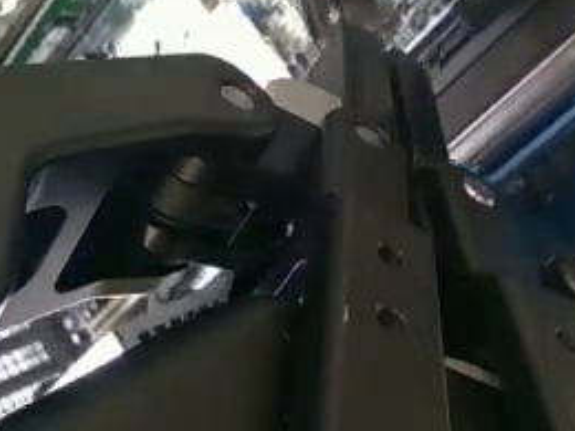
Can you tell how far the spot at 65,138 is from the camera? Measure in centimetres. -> 8.9 centimetres.
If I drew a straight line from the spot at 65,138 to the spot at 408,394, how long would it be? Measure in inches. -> 1.7 inches.
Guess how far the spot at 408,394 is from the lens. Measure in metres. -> 0.076 metres.
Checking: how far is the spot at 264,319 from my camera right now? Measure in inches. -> 3.4 inches.
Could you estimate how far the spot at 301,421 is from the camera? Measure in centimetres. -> 7.3 centimetres.
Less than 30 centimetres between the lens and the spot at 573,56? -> Yes.
